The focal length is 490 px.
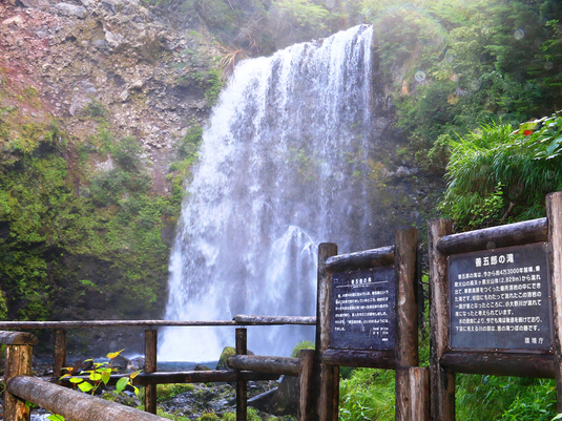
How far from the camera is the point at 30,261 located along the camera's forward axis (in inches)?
498

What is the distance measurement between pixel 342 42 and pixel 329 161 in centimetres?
453

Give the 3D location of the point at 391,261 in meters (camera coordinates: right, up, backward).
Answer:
(0.71, -0.33, -3.15)

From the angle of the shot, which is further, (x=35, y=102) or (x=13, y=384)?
(x=35, y=102)

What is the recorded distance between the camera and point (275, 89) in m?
16.8

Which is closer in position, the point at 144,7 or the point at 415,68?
the point at 415,68

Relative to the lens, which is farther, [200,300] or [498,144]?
[200,300]

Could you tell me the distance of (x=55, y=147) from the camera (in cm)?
1395

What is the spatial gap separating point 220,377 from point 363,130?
11.6m

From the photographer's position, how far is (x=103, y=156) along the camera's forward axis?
49.6 ft

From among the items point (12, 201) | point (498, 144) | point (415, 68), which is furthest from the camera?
point (415, 68)

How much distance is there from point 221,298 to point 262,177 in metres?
4.01

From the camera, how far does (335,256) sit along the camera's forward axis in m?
3.62

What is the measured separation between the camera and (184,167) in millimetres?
16083

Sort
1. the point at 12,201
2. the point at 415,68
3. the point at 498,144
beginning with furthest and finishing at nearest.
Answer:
the point at 415,68 → the point at 12,201 → the point at 498,144

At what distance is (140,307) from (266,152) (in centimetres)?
615

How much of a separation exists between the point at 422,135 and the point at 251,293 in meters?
6.45

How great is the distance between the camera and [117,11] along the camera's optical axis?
17.6 meters

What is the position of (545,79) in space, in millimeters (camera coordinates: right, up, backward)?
(3255, 1615, -6041)

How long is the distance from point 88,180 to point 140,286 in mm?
3482

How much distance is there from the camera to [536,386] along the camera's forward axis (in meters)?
3.98

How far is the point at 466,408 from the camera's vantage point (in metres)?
4.36

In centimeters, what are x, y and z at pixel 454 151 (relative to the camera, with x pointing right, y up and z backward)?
(224, 76, -634)
